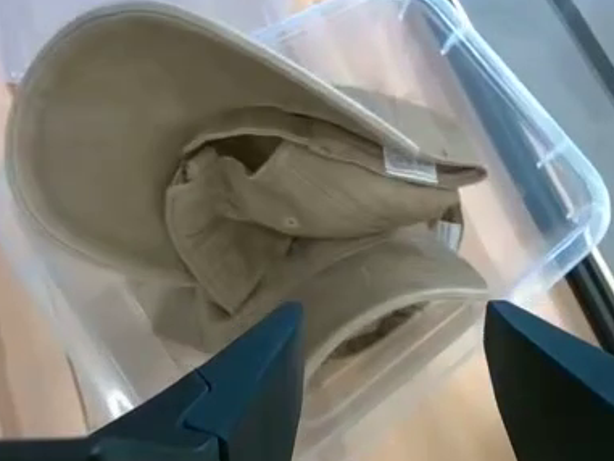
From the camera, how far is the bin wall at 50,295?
35.5cm
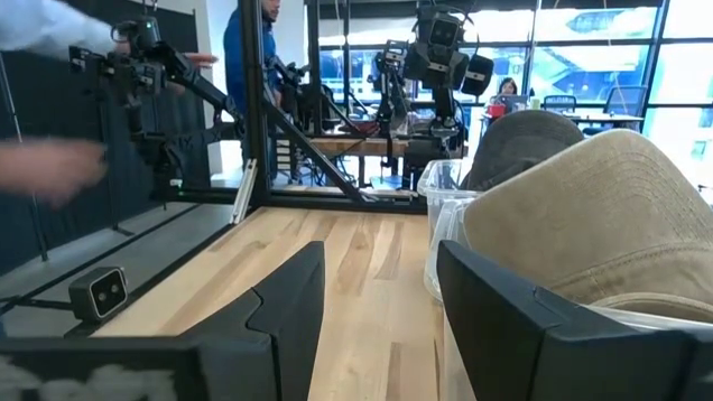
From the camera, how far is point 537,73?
418.8cm
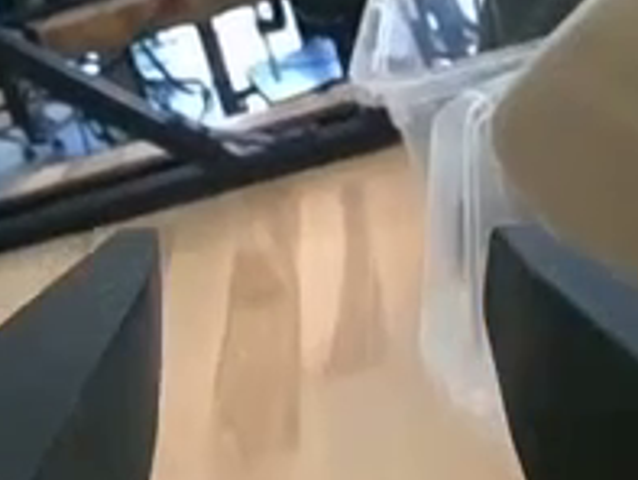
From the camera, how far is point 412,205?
65.3cm
